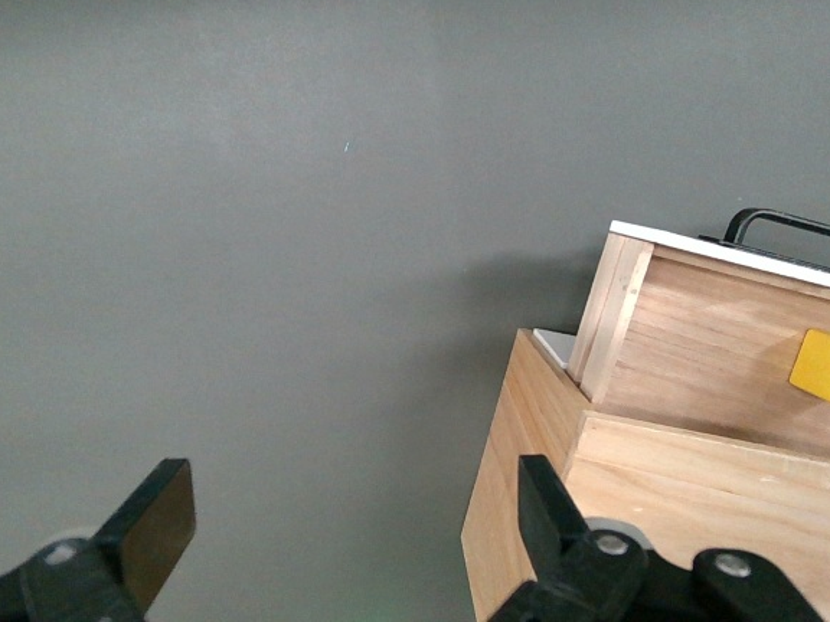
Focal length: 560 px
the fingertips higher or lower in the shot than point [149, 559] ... higher
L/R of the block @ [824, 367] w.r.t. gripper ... right
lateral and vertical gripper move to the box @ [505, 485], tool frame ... right: 11.4cm and down: 15.9cm
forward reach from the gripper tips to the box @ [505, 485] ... 34.4cm
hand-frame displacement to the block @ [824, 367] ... right: 34.4cm, down: 2.7cm and forward: 26.4cm
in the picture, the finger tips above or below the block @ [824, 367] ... below
